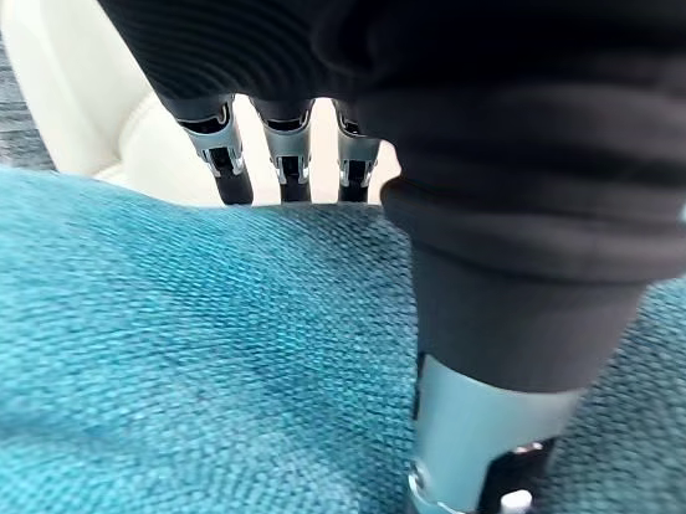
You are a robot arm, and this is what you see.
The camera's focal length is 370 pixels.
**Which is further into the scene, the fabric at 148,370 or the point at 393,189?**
the fabric at 148,370

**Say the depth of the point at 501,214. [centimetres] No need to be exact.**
5 cm

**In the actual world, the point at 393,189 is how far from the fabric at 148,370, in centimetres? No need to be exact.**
8 cm

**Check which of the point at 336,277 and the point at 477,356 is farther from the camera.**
the point at 336,277

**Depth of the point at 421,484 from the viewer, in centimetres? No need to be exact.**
8 cm

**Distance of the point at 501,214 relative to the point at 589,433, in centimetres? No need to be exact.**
7 cm

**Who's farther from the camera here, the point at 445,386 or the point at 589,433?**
the point at 589,433

